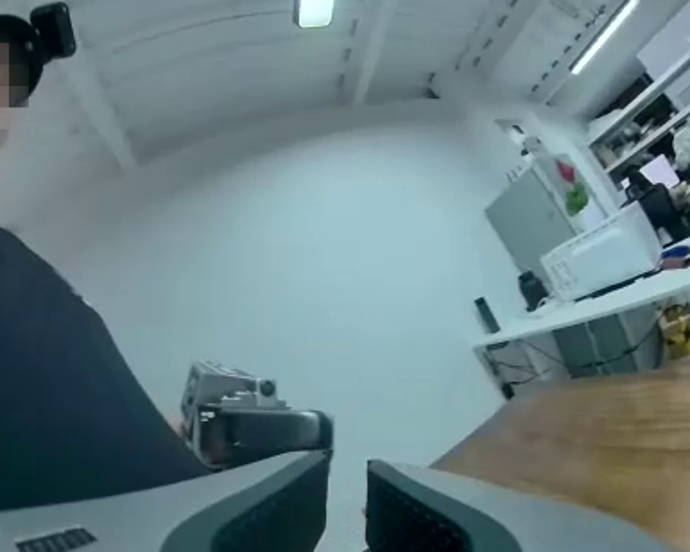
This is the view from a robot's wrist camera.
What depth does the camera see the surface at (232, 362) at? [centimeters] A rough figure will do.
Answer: Roughly 122 cm
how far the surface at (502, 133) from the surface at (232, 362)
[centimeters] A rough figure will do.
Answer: Roughly 256 cm
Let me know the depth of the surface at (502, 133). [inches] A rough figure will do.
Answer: Roughly 78 in
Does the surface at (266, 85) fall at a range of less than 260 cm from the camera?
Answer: Yep
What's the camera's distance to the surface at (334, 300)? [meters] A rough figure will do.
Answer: Roughly 1.42 m
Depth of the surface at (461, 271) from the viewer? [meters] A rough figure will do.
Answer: Roughly 1.62 m
